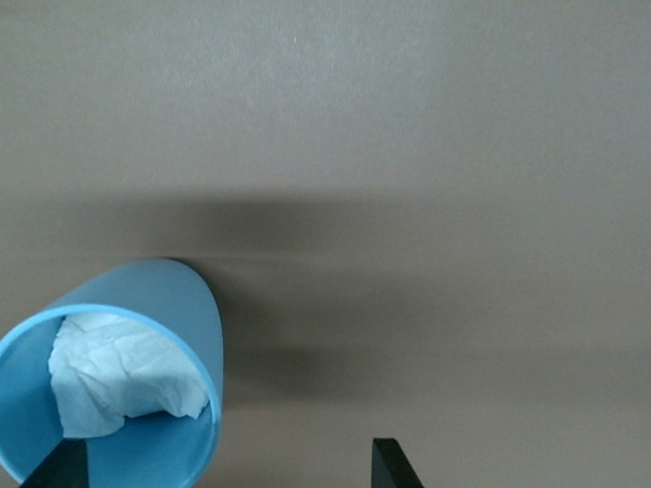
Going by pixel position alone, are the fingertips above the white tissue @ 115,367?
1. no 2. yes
1.
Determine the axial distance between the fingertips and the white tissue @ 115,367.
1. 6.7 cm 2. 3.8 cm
2.
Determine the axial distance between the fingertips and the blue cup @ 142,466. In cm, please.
1.9 cm
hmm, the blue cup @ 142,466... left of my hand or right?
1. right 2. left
2.
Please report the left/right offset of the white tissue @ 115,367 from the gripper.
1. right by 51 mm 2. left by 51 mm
2.
